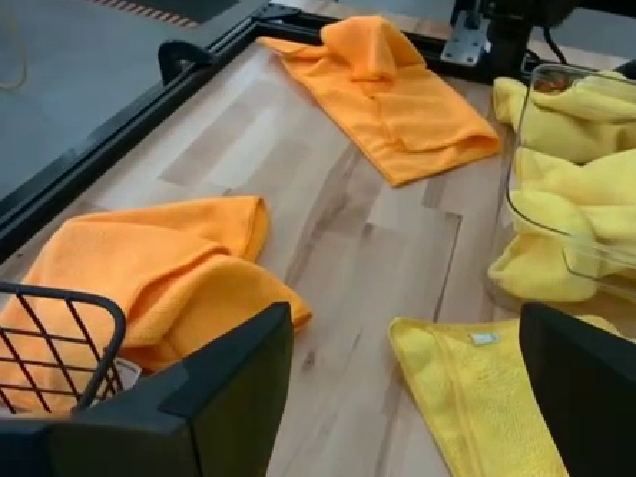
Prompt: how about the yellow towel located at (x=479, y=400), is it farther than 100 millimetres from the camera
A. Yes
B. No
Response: A

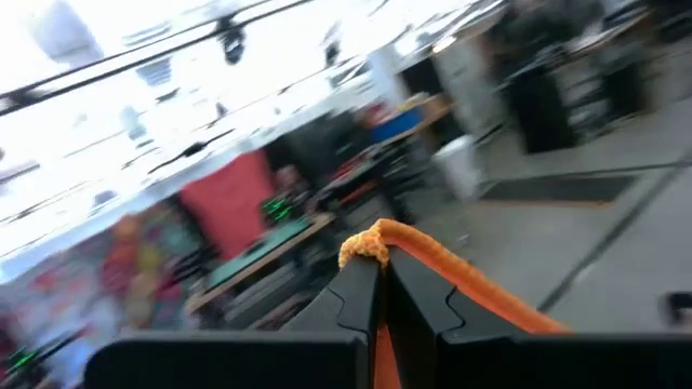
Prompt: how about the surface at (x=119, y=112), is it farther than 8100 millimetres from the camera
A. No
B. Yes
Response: A

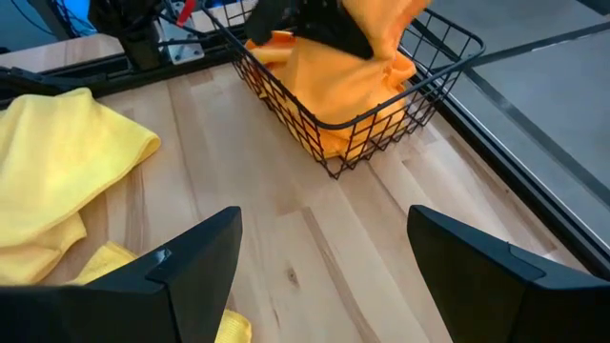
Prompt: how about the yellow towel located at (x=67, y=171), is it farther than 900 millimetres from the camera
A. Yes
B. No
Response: B

